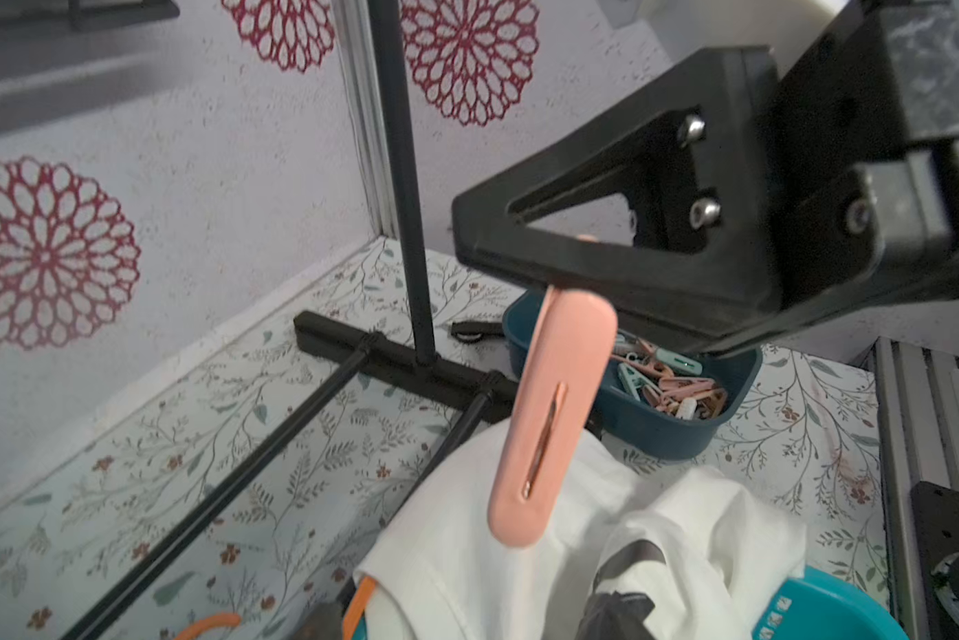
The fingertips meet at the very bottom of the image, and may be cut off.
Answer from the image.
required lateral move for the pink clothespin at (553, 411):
Right
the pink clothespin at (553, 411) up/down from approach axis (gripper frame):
Up 2.8 cm
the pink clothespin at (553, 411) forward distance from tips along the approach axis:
3.3 cm
